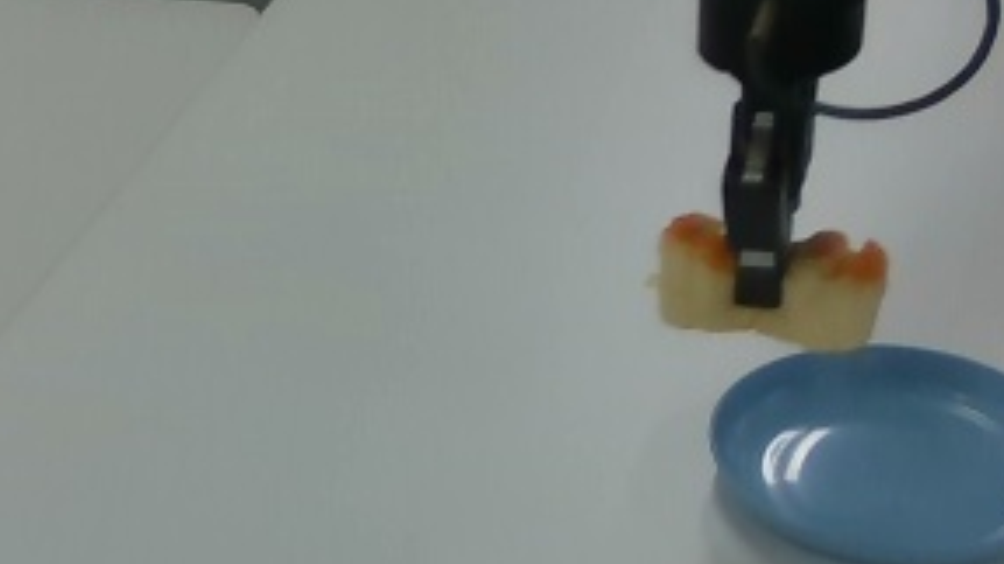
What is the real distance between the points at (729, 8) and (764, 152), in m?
0.07
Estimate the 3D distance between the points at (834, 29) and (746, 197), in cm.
8.2
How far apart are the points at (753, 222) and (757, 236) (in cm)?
2.1
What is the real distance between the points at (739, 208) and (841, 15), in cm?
9.5
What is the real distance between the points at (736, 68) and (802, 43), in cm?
3.1
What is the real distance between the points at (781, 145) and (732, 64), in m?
0.04
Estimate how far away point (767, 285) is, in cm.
103.5
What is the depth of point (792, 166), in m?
1.00
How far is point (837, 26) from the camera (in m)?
0.95
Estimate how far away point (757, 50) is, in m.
0.95
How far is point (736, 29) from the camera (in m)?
0.95
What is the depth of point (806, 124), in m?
0.98
